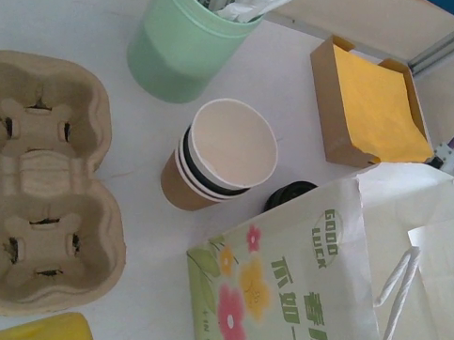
Is the brown cardboard cup carrier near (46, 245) most distant from the left or right edge of the photo? Return JSON. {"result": "right"}
If the camera were rotated 180 degrees about its viewing axis, would the brown cardboard cup carrier appear to the left of the gripper? Return JSON. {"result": "no"}
